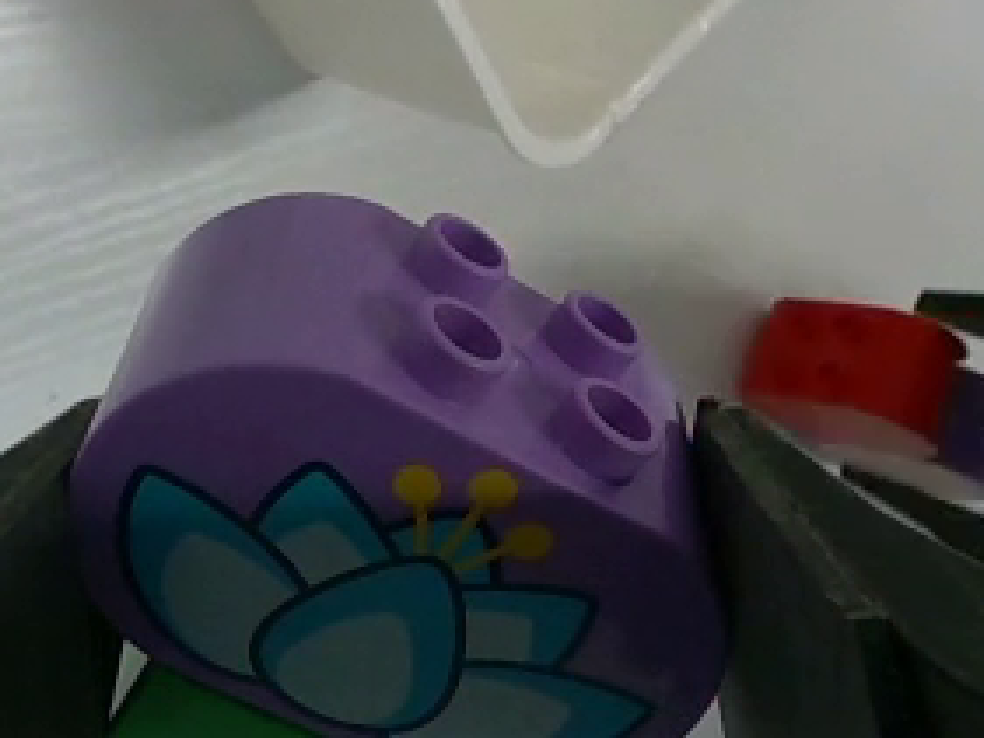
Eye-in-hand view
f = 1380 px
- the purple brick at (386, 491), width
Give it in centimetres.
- 5.7 cm.
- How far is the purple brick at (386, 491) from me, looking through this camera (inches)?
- 4.5 in.
